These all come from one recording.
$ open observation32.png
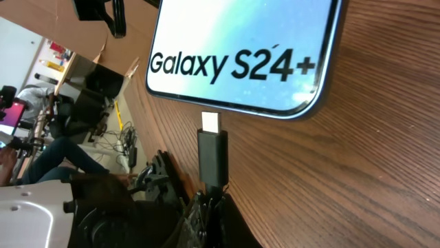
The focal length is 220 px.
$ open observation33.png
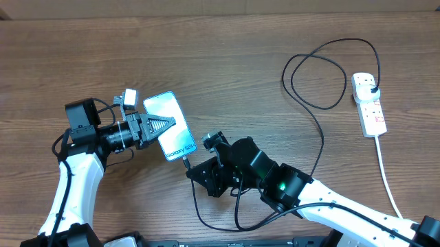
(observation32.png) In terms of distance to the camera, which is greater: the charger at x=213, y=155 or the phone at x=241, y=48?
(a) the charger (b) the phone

a

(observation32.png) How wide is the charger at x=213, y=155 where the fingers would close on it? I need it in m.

0.012 m.

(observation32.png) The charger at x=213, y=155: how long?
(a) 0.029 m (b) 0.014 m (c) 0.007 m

a

